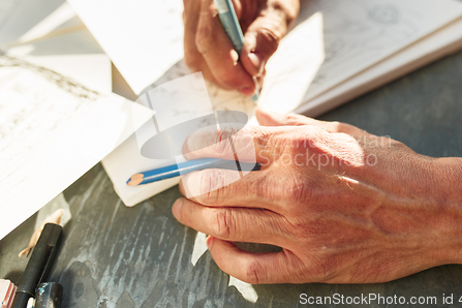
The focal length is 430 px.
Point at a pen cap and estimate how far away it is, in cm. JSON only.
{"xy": [40, 259], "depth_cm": 23.2}
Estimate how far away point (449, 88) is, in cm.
31.9
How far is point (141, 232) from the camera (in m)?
0.249
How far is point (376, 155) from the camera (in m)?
0.244
